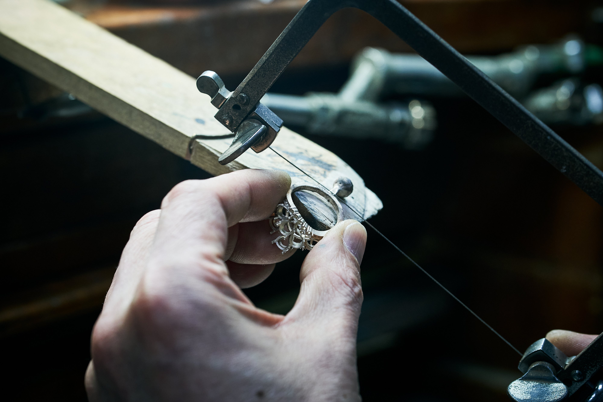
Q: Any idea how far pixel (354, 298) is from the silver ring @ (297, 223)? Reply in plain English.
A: Best guess: 3.3 centimeters.
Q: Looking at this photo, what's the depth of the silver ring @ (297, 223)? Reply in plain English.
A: The silver ring @ (297, 223) sits about 20.3 centimeters away.
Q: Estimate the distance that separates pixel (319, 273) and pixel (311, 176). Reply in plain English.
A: I get 4.3 centimeters.
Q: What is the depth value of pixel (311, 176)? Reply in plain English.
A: Pixel (311, 176) sits about 21.8 centimeters away.
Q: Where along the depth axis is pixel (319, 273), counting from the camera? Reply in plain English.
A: Depth: 18.9 centimeters.
